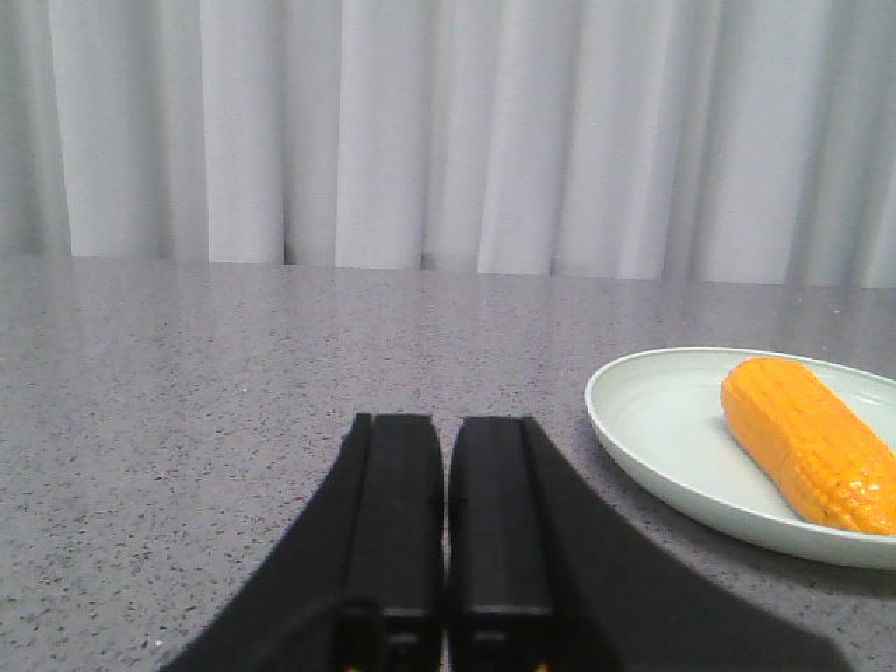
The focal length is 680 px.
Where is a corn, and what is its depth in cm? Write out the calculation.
Position in the image: (826, 461)
Opposite edges: (779, 487), (853, 413)
Span in the image = √((853 - 779)² + (487 - 413)²) = 105 px
Physical span ≈ 4.8 cm
Depth = focal length · physical span / span in the image = 680 · 4.8 / 105 = 31.1 cm
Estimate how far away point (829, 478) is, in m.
0.280
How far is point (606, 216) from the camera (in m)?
0.709
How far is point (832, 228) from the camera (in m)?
0.711
